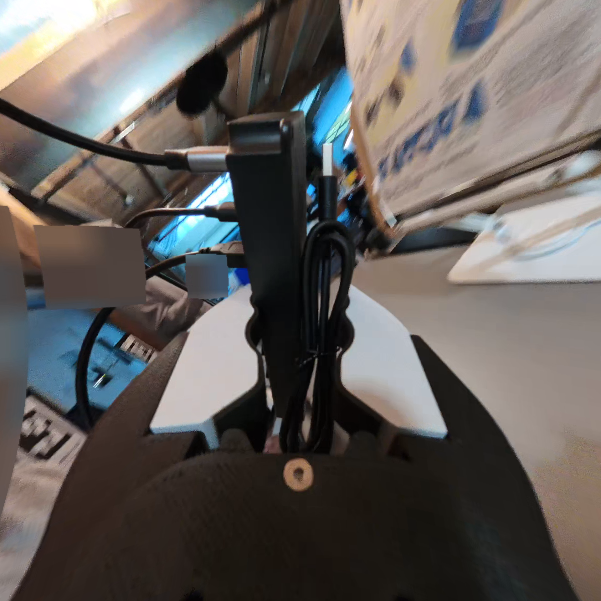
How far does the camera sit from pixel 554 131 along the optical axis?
0.694 feet

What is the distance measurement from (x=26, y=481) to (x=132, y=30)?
9.392 ft

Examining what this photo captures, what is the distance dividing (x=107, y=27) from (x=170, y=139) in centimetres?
311.7

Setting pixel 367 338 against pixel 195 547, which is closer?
pixel 195 547

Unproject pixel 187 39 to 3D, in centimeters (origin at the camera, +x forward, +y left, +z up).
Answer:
(201.1, 90.3, 207.9)

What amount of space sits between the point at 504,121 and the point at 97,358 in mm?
5882

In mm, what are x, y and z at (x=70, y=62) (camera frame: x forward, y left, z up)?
(1778, 1624, 1677)

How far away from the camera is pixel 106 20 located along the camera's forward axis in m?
1.79

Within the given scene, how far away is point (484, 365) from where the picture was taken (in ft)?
0.96

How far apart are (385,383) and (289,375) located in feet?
0.24

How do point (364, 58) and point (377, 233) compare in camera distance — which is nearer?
point (364, 58)

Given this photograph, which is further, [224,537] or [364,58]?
[364,58]

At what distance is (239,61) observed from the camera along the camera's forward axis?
174.17 inches

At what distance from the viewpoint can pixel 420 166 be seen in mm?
333

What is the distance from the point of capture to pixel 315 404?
128 millimetres

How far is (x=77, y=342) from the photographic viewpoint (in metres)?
4.34

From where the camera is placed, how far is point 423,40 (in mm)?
277
